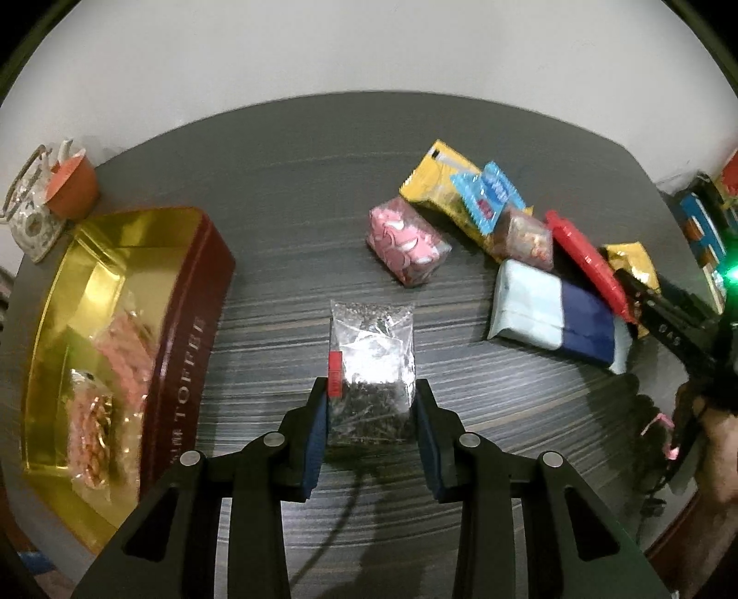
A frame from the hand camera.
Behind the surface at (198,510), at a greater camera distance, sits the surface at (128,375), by 0.08 m.
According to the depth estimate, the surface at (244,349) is 0.16 m from the camera.
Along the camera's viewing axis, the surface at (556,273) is 0.19 m out.
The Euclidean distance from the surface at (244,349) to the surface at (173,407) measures 0.06 m.
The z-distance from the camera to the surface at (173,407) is 0.12 m.
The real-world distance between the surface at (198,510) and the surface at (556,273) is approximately 0.25 m.
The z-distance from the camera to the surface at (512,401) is 0.15 m.
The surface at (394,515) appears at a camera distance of 0.13 m.
